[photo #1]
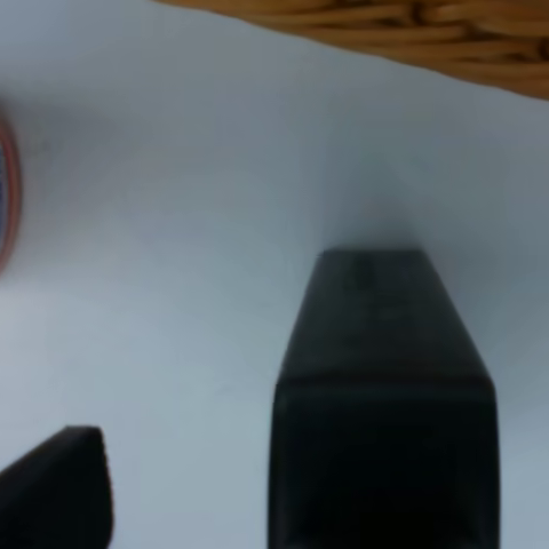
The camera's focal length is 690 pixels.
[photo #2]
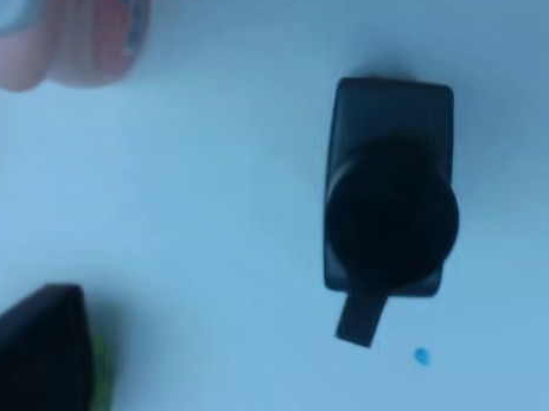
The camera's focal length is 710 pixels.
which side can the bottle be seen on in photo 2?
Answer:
left
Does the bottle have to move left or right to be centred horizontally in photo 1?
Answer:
left
